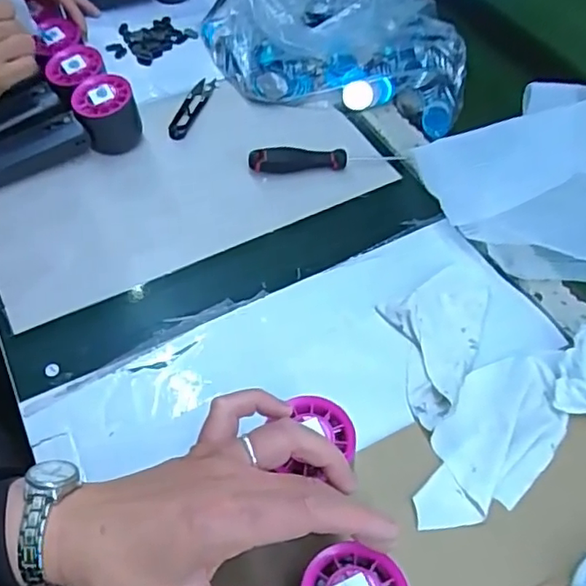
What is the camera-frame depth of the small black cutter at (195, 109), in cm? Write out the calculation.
Edges: (213, 78), (173, 140)
Physical size parallel to the image plane ~ 7.7 cm
Apparent size = sqrt((213 - 173)**2 + (140 - 78)**2) = 74 px
Focal length ~ 580 px
Distance from the camera = focal length * physical size / apparent size = 580 * 7.7 / 74 = 60.4 cm
